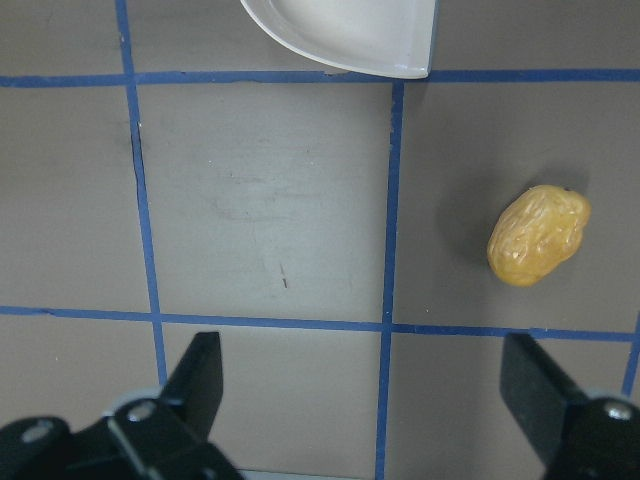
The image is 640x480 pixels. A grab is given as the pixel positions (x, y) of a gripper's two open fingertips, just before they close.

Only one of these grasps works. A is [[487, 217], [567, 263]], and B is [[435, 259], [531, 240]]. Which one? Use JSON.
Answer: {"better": "A", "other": "finger_hits_object"}

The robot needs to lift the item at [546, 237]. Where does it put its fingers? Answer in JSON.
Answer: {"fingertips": [[496, 202], [568, 262]]}

